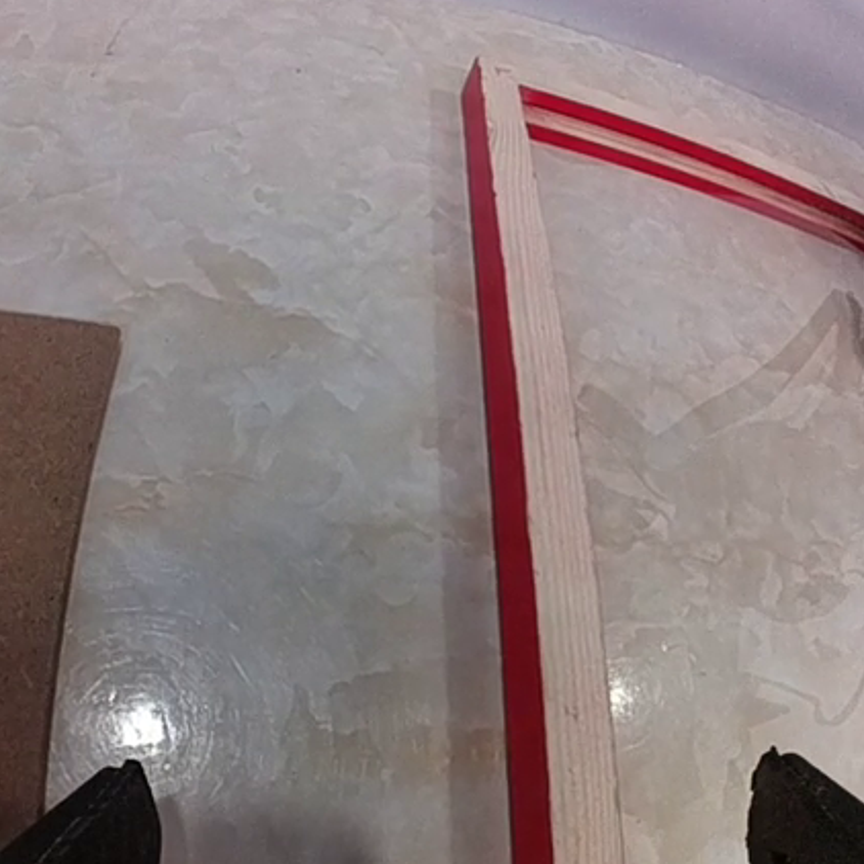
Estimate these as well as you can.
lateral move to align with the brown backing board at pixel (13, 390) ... left 0.100 meters
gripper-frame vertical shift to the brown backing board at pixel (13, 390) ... up 0.036 meters
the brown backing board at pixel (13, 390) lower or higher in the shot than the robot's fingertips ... higher
